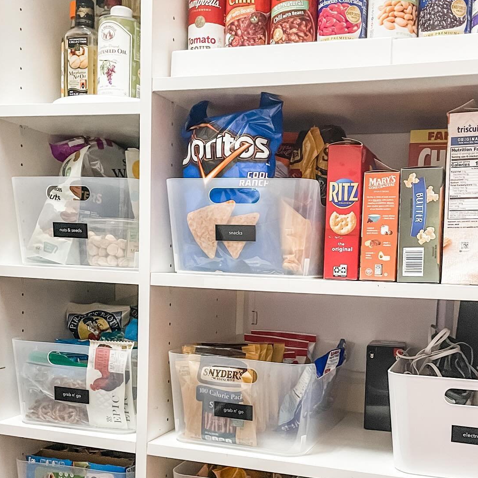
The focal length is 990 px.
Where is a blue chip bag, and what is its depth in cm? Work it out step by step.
Location: (233, 141)
Endpoints: (185, 154), (281, 128)
Size in pixels = sqrt((281 - 185)**2 + (154 - 128)**2) = 99 px
Real size ~ 13.1 cm
Depth = focal length * real size / size in pixels = 990 * 13.1 / 99 = 131.0 cm
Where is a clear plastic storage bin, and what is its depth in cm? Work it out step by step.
Location: (252, 402)
Endpoints: (174, 393), (342, 413)
Size in pixels = sqrt((342 - 174)**2 + (413 - 393)**2) = 169 px
Real size ~ 22.5 cm
Depth = focal length * real size / size in pixels = 990 * 22.5 / 169 = 131.8 cm
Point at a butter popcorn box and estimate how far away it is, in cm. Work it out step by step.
Location: (420, 224)
Endpoints: (418, 280), (423, 166)
Size in pixels = sqrt((423 - 418)**2 + (280 - 166)**2) = 114 px
Real size ~ 14.2 cm
Depth = focal length * real size / size in pixels = 990 * 14.2 / 114 = 123.3 cm
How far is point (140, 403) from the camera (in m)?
1.336
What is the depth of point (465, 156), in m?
1.211
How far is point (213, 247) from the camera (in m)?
1.307
